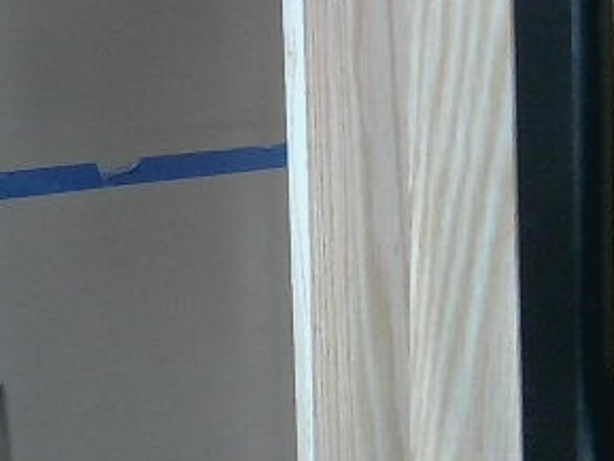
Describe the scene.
A plain grey-brown surface fills the left side, with a strip of blue tape running across it that has a torn notch in its upper edge. To the right is a pale wooden board with visible grain and a whitish edge. A black vertical band runs along the far right of the photo.
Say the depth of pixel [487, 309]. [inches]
From the lens, pixel [487, 309] is about 8.2 inches away.
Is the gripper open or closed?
No gripper can be clearly made out, so it isn't possible to tell.
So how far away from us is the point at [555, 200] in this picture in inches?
Along the camera's viewing axis, the point at [555, 200] is 5.5 inches out.
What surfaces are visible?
There is a plain grey-brown surface beside light-coloured wood with visible grain.
